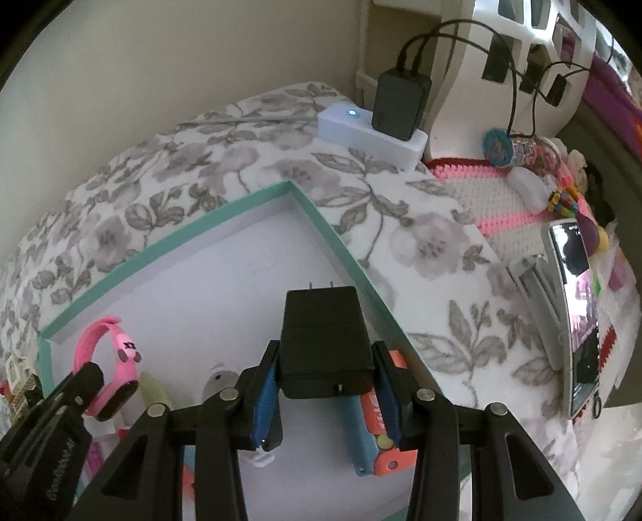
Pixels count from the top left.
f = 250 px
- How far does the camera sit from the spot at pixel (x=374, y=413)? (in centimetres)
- 11.1 cm
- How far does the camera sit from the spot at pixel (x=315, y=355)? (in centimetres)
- 9.9 cm
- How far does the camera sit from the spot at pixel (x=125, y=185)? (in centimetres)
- 24.5 cm
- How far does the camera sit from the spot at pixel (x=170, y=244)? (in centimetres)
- 16.7 cm
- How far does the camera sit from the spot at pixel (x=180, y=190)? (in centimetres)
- 22.0 cm
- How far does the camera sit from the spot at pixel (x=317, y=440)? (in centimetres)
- 12.1 cm
